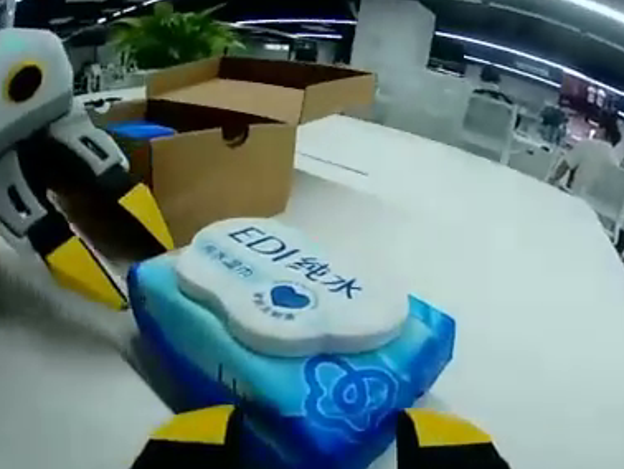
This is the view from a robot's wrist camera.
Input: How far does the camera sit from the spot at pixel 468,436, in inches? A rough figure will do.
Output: It's 3 in away.
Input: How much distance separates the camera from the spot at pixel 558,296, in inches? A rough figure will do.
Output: 11 in from the camera.
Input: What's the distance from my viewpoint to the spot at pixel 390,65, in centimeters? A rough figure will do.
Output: 123 cm or so.
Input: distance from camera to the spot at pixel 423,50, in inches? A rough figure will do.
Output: I'd estimate 178 in.
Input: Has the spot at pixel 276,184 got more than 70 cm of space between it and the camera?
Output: No
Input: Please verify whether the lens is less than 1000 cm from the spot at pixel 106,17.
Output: Yes
